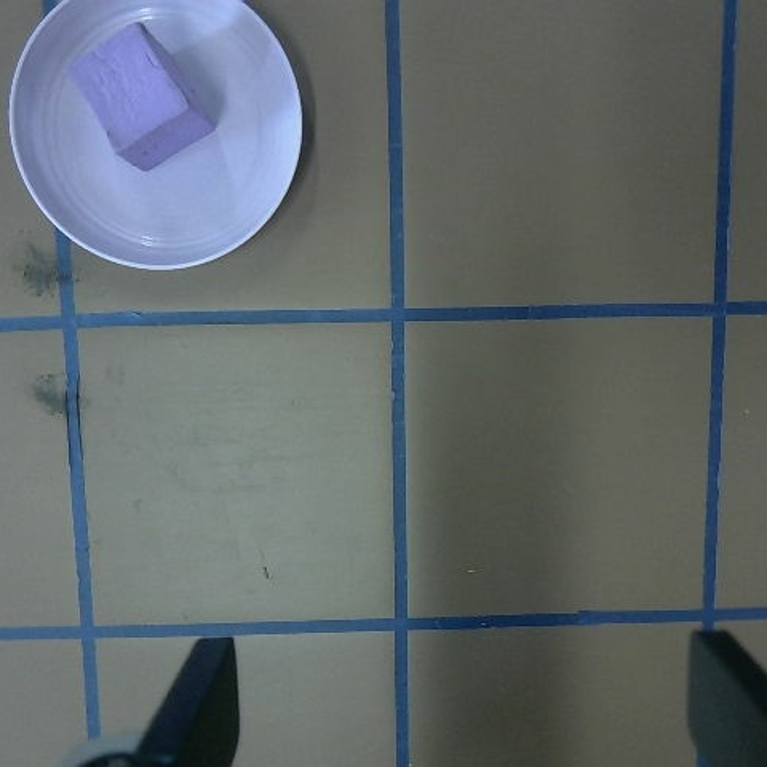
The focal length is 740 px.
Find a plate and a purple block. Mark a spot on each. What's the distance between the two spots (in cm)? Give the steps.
Plate: pixel (179, 214), depth ≈ 53.1 cm
Purple block: pixel (130, 80), depth ≈ 46.4 cm
Difference in the image plane ≈ 7.0 cm
Depth difference = 53.1 - 46.4 = 6.7 cm
Total distance = sqrt(difference in the image plane^2 + depth difference^2) = sqrt(7.0^2 + 6.7^2) = 9.7 cm
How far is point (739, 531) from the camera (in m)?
0.572
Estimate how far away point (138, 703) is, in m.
0.574
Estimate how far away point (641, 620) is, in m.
0.578
